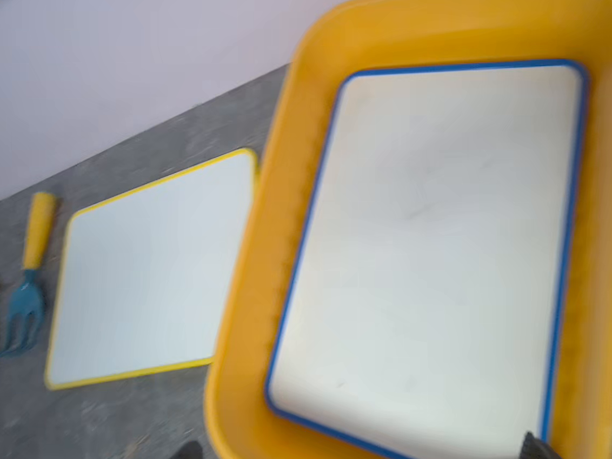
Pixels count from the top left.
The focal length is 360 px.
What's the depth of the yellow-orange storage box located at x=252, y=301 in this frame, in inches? 12
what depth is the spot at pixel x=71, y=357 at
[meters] 0.46
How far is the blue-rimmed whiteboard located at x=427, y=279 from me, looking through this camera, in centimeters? 27
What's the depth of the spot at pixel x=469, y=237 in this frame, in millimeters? 267
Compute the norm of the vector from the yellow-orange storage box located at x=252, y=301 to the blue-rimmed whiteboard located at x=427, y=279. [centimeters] 14
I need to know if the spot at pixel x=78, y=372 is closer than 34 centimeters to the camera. No
